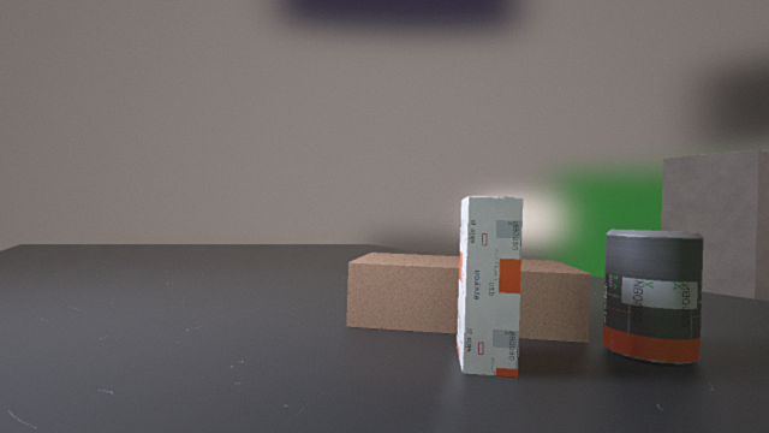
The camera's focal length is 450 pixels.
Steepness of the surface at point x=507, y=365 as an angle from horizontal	90 degrees
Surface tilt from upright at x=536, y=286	0 degrees
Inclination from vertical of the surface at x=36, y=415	90 degrees
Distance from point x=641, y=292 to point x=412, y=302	8.0 in
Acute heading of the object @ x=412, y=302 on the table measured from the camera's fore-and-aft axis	82 degrees
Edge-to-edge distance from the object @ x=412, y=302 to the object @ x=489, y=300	1.9 in
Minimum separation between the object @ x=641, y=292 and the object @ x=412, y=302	0.5 in
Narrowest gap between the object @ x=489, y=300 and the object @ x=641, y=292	3.7 in
